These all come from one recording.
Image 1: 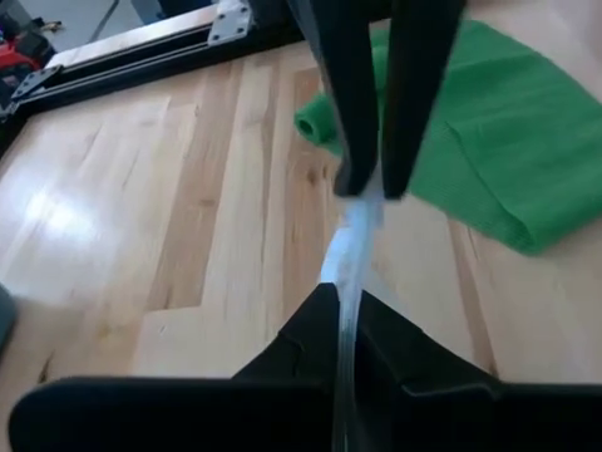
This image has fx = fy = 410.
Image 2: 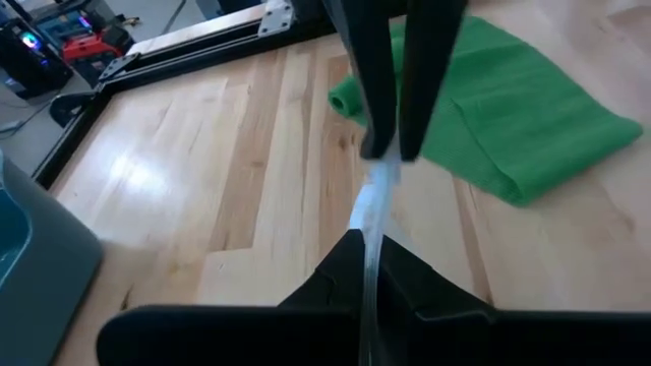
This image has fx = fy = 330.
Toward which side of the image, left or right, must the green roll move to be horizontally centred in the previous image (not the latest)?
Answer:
left
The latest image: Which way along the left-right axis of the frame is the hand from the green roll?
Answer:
left
